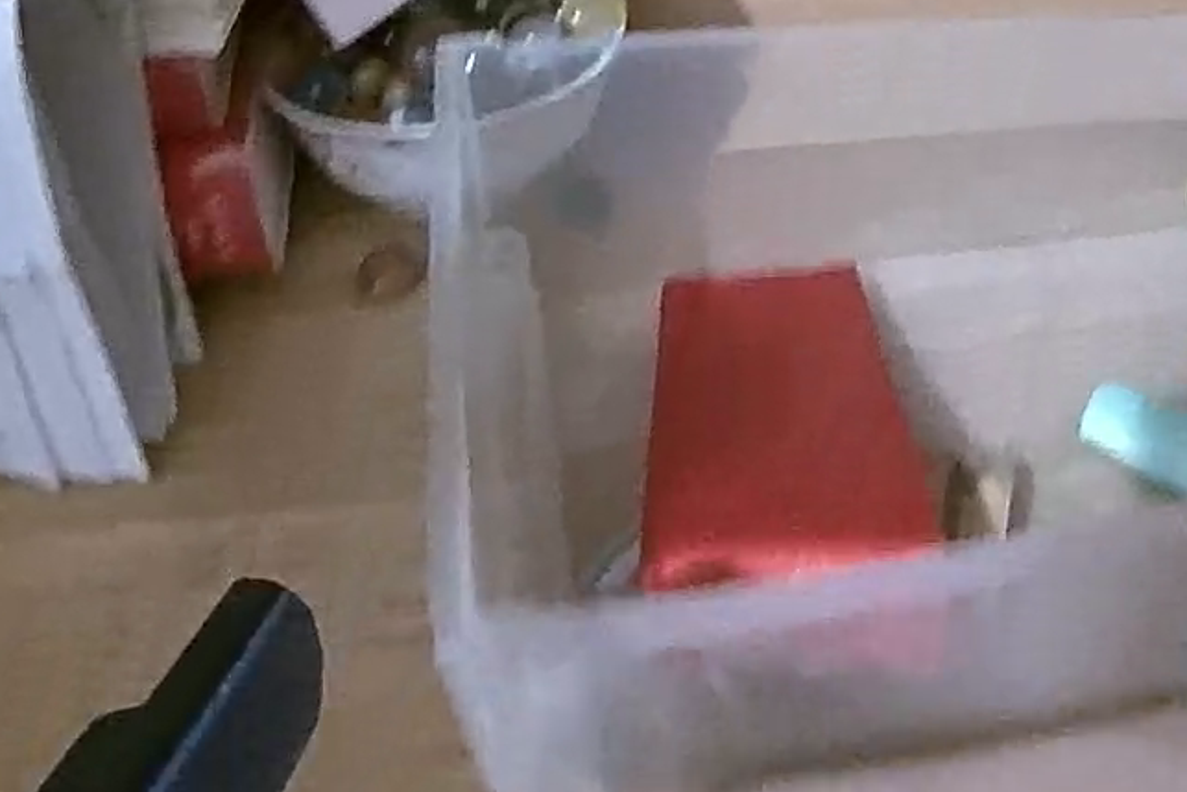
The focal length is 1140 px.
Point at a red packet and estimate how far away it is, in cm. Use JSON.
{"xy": [787, 464], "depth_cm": 22.6}
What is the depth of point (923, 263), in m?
0.329
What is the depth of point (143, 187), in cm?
24.8
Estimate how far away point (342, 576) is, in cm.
23.7
